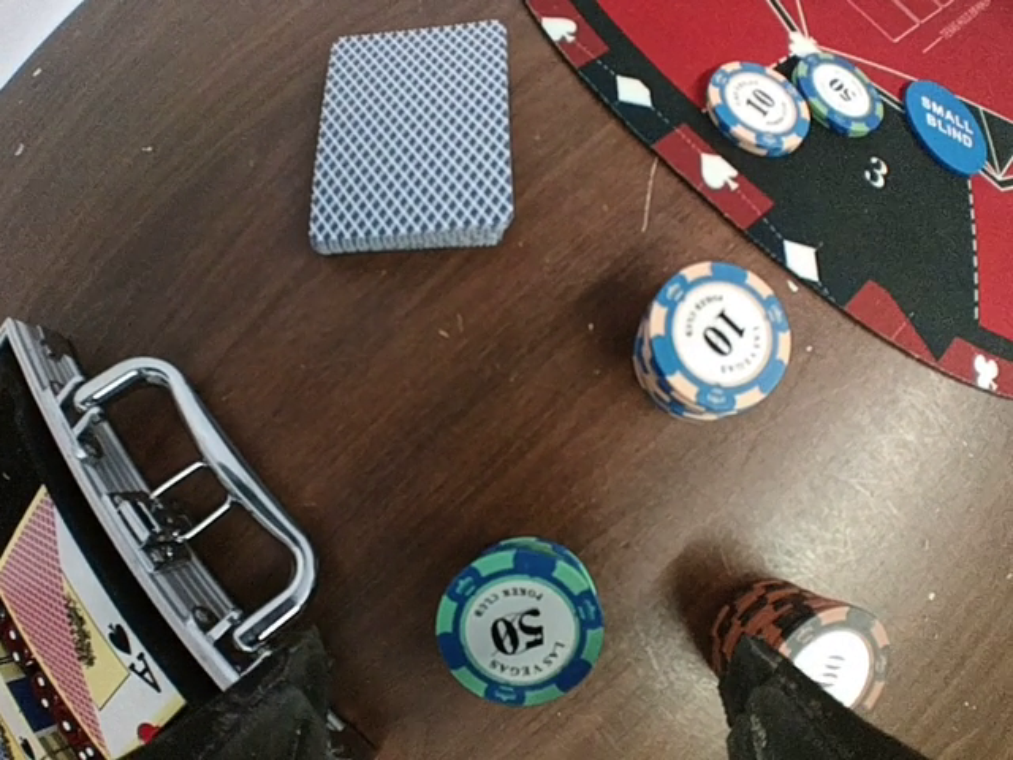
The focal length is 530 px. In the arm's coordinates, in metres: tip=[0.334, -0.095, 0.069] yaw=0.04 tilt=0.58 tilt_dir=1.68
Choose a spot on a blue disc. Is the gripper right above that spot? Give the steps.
Blue disc: at (944, 125)
Spot straight below the gripper: (532, 636)
Offset right in the image ≈ 0.181 m
Offset up in the image ≈ 0.180 m
Image right, in the arm's axes = (cos(yaw), sin(yaw)) = (cos(0.04), sin(0.04)) = (0.999, 0.040)
Image up, in the arm's axes = (-sin(yaw), cos(yaw)) = (-0.040, 0.999)
Move = offset right × image right + offset up × image up = 0.181 × (0.999, 0.040) + 0.180 × (-0.040, 0.999) = (0.174, 0.187) m
Goal = tip + move = (0.334, -0.095) + (0.174, 0.187) = (0.508, 0.092) m
Distance to move = √(0.174² + 0.187²) = 0.255 m
Lined up (within 0.02 m)? 0.255 ≥ 0.02, so no
